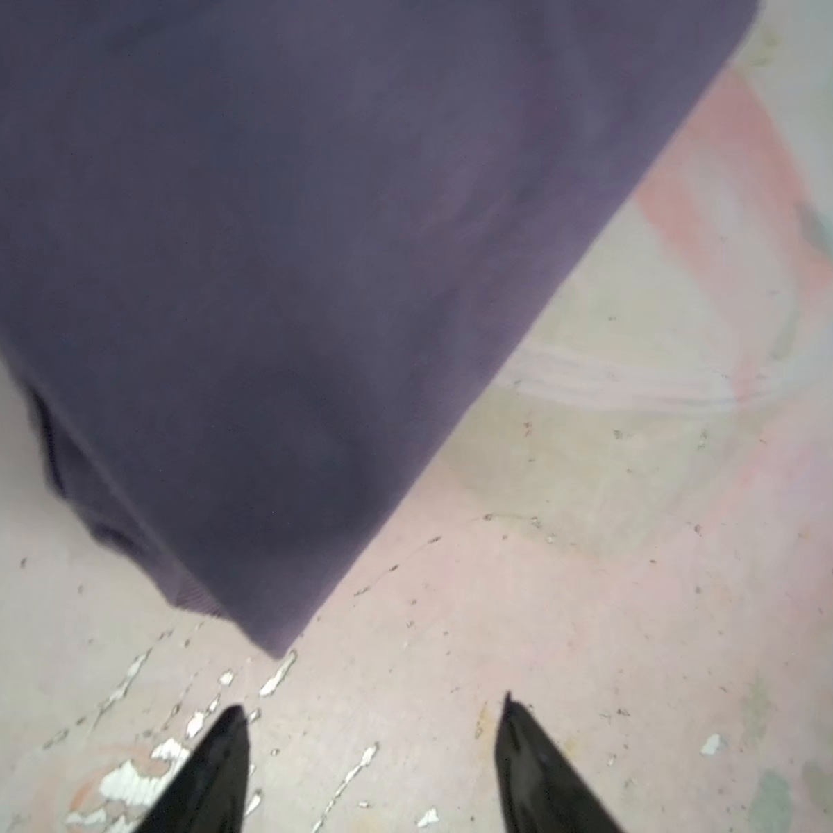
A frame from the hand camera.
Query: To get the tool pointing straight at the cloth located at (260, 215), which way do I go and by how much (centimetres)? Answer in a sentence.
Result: Relative to where the gripper currently aims, the cloth located at (260, 215) lies 3.3 cm to the left and 8.0 cm up.
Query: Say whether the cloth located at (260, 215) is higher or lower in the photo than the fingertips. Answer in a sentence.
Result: In the photo, the cloth located at (260, 215) appears higher than the fingertips.
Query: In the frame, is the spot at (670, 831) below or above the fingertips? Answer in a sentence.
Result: The spot at (670, 831) appears below the fingertips in the frame.
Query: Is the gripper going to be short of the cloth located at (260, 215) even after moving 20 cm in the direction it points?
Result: No.
